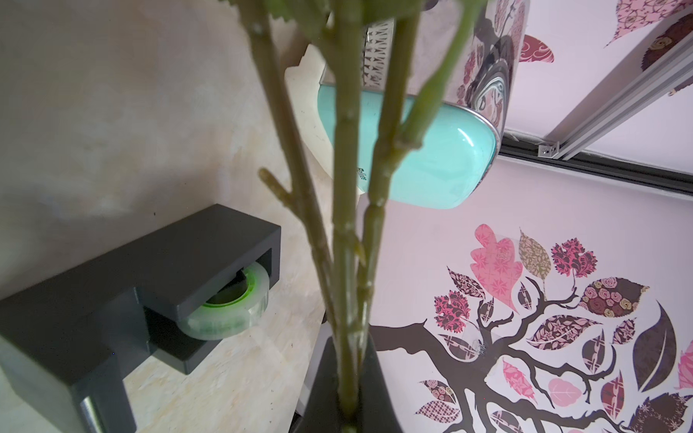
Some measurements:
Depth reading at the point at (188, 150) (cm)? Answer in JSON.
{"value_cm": 16}
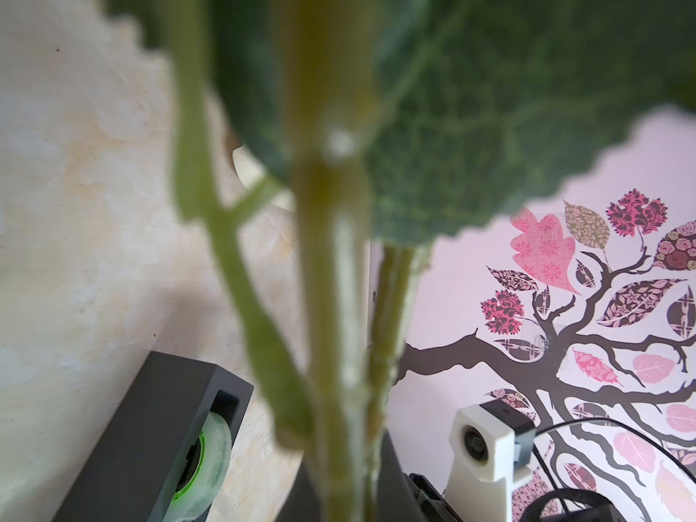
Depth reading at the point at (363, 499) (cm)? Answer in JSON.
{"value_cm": 7}
